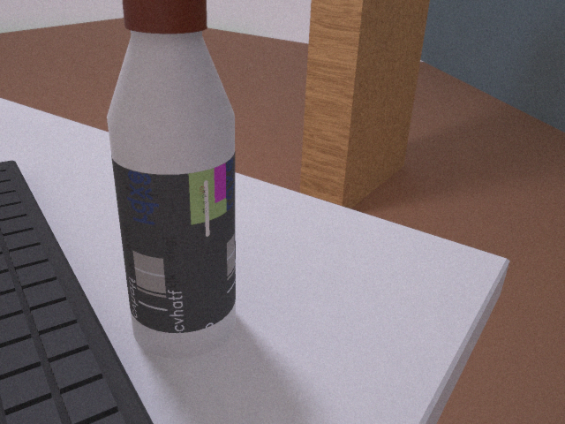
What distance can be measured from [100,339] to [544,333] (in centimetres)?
137.6

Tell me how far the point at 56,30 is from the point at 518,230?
4.595m

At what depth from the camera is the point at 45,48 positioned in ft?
13.767

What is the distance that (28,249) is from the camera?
283mm

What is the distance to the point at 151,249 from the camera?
0.697 ft

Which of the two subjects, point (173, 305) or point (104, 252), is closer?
point (173, 305)

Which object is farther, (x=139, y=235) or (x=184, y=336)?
(x=184, y=336)

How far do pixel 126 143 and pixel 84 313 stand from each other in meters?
0.093

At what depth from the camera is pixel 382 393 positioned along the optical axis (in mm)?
225

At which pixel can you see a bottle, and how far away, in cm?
(175, 181), 19.8 cm

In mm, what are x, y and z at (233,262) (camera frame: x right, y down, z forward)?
(-22, 23, 239)

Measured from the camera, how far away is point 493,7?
3.342 metres

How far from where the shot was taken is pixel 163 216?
20.5 cm

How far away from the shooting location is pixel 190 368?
23.4 centimetres

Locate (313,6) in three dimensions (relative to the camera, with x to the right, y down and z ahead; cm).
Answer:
(9.6, -63.1, 161.9)

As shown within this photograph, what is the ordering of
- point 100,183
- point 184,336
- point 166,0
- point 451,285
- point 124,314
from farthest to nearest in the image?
point 100,183, point 451,285, point 124,314, point 184,336, point 166,0

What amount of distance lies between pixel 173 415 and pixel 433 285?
16.0 cm

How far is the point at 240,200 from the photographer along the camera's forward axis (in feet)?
1.254
